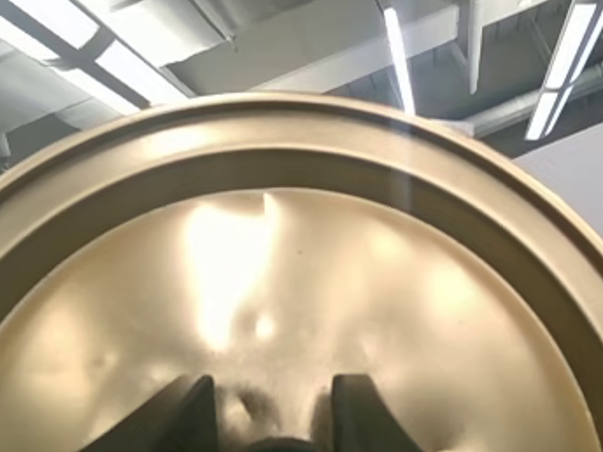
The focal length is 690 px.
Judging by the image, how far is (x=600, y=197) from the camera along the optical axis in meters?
0.861

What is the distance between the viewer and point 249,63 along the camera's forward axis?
3230 millimetres

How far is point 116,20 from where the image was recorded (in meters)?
2.490

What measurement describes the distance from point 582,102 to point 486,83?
0.699 meters

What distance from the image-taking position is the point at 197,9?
2.527 m

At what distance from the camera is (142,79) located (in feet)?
6.271

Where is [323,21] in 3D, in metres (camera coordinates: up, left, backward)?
(0.905, -0.101, -3.032)

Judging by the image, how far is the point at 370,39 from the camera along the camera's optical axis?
3244 mm

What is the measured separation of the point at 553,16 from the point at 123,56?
9.452ft

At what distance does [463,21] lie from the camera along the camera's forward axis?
3205 millimetres

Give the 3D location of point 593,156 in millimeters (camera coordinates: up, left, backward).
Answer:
(92, -387, -881)

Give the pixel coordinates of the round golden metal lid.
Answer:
[300, 254]

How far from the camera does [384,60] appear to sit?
3.423m
